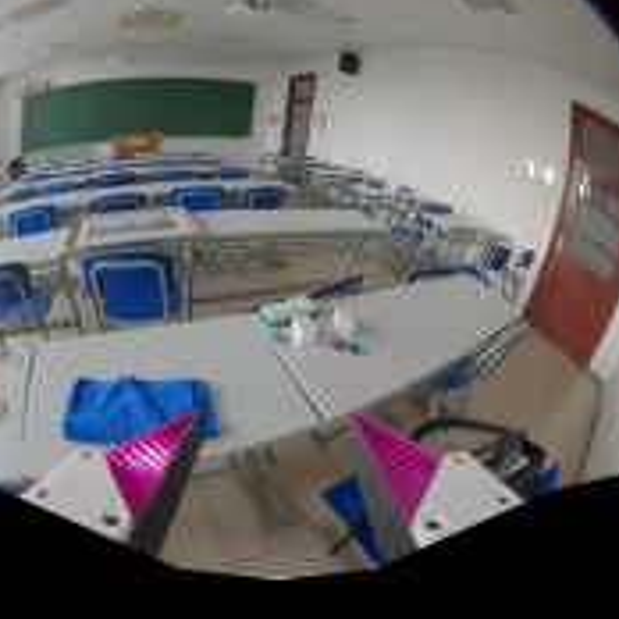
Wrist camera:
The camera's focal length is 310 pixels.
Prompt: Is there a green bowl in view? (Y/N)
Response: N

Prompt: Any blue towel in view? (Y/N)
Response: Y

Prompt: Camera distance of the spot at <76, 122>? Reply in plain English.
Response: I'd estimate 13.8 ft.

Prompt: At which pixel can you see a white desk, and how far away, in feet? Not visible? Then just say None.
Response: <236, 357>, 2.3 ft

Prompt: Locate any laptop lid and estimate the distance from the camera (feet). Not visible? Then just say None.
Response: None

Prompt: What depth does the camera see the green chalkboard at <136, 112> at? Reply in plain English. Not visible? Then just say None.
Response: It's roughly 16.3 ft from the lens.

